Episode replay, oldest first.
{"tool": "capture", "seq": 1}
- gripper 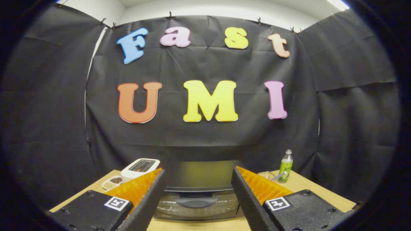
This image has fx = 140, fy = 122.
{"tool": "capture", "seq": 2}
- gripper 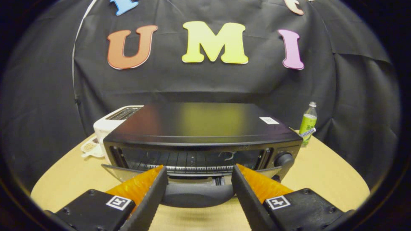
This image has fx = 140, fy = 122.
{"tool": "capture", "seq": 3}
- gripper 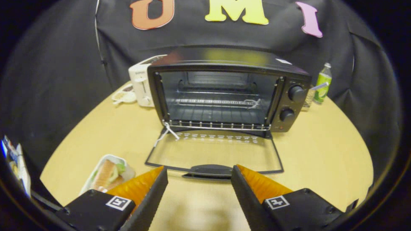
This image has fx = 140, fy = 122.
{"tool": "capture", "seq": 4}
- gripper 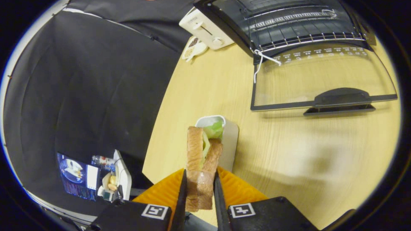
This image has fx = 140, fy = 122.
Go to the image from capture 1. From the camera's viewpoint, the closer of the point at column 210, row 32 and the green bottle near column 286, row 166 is the green bottle near column 286, row 166.
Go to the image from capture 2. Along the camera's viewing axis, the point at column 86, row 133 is 24 in out.
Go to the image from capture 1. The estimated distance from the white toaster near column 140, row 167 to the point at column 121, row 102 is 21 in.
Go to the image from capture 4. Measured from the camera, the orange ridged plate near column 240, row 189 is 4 in away.
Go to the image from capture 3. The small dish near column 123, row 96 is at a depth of 19 in.
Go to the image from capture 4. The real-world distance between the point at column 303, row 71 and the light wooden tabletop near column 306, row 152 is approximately 6 in.
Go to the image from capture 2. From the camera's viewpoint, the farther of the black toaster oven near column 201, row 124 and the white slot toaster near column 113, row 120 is the white slot toaster.
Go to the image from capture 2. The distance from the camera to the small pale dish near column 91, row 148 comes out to 14 in.
